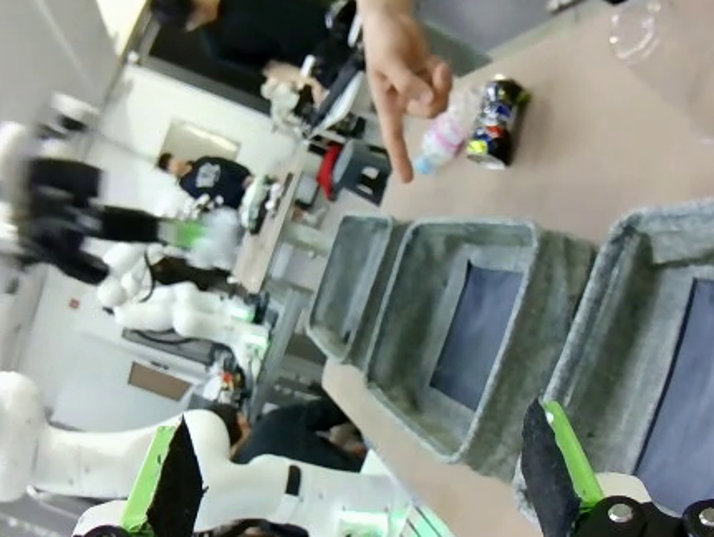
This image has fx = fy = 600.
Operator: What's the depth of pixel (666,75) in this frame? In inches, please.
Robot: 15.3 inches.
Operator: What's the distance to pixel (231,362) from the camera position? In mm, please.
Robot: 2726 millimeters.
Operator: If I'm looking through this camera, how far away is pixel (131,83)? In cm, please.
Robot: 535.5 centimeters.
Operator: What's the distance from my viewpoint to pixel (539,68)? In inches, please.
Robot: 28.8 inches.
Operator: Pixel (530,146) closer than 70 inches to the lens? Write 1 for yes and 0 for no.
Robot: 1
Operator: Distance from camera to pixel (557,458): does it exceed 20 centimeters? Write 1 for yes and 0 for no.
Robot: 0
